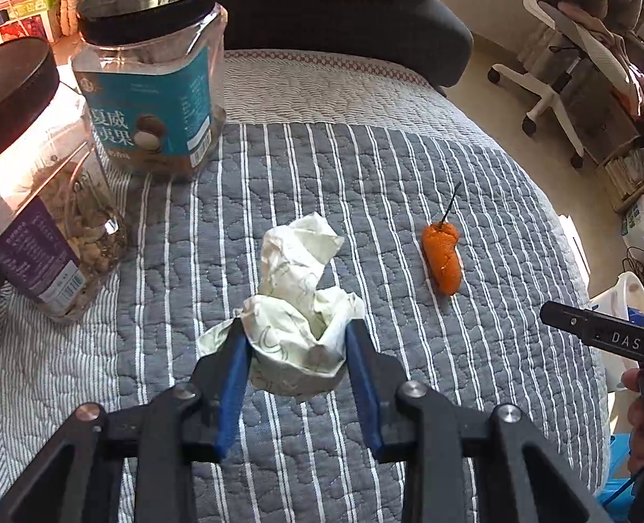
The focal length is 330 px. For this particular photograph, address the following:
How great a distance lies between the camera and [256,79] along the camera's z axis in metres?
0.32

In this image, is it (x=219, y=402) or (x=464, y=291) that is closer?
(x=219, y=402)

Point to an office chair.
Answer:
(568, 72)

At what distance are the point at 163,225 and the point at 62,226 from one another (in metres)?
0.10

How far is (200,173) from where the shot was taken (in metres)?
0.26

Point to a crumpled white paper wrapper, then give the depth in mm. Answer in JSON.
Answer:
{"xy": [296, 279], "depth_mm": 128}

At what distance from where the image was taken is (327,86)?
0.34 metres

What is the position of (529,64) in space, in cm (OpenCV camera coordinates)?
(113.3, -101.9, 124.6)

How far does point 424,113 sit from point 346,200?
0.614 feet

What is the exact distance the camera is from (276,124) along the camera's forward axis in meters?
0.30

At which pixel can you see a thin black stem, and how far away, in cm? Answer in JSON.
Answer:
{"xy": [450, 204], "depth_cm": 31.8}

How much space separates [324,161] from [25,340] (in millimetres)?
296

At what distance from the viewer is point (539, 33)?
110.3cm

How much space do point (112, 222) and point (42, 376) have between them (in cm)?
12.7

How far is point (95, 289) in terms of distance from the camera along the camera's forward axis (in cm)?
19.2

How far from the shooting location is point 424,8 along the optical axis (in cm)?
34.8

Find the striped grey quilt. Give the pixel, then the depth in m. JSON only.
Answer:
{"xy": [365, 168], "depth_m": 0.303}

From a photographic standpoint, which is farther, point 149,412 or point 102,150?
point 102,150

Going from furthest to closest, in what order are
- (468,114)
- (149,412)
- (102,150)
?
(468,114) → (102,150) → (149,412)

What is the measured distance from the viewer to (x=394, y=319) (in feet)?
0.83

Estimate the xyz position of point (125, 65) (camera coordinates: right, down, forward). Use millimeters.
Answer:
(-113, -114, 140)
